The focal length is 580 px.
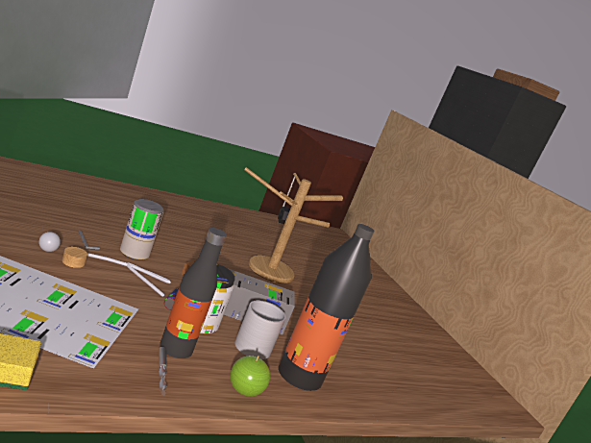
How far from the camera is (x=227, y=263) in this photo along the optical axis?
141.3cm

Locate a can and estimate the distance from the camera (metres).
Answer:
[141, 230], 1.224 metres

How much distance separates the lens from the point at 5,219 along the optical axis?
1.200 m

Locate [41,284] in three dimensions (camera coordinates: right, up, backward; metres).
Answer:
(-0.459, -0.115, -1.029)

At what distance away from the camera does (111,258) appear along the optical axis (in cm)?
120.2

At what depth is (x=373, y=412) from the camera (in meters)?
1.054

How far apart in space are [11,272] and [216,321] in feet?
1.254

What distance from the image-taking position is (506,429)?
3.910ft

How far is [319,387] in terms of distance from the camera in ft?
3.468

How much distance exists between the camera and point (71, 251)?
113.4cm

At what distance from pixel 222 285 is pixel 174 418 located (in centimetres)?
27.1

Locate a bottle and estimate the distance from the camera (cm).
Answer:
[193,299], 94.5 cm

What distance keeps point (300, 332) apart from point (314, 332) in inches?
1.23

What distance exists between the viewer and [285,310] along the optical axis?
117.3 cm

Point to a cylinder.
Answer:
(74, 257)

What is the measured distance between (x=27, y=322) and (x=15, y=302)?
0.194ft

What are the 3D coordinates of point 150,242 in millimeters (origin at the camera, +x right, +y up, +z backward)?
(-317, -46, -1250)
